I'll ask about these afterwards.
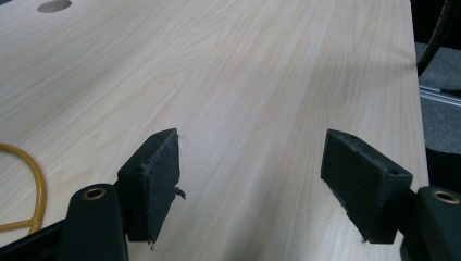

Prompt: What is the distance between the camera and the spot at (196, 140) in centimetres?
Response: 19.9 cm

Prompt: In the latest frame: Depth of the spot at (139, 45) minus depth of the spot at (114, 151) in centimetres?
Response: 10.0 cm

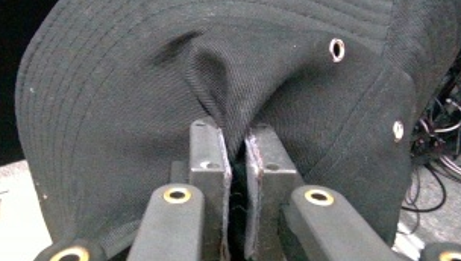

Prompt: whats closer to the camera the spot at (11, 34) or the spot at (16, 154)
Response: The spot at (11, 34)

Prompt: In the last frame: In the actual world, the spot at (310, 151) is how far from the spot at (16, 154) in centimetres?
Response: 125.8 cm

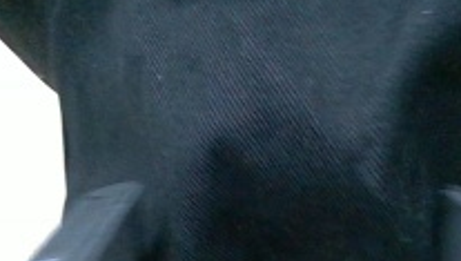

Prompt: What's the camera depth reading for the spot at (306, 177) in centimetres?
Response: 9.3 cm

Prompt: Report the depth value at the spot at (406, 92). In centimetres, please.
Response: 9.1 cm

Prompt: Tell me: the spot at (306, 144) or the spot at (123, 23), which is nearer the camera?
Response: The spot at (306, 144)

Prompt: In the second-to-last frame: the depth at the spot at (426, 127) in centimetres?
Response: 148.1 cm

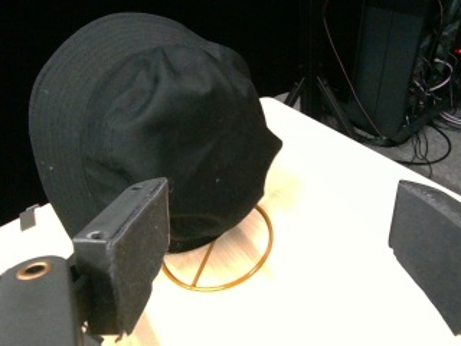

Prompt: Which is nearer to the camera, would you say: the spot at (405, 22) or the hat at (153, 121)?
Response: The hat at (153, 121)

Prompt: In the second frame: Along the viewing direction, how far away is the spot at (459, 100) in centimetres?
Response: 156.1 cm

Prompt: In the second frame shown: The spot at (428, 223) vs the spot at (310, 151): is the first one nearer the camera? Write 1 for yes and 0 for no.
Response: 0

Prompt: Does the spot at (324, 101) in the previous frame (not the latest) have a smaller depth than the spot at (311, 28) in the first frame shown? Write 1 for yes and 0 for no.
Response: 1

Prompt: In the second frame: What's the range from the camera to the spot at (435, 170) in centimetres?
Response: 165.6 cm

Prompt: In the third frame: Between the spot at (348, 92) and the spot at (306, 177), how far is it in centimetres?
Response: 1.8 cm

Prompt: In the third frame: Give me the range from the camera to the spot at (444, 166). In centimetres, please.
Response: 8.5 cm

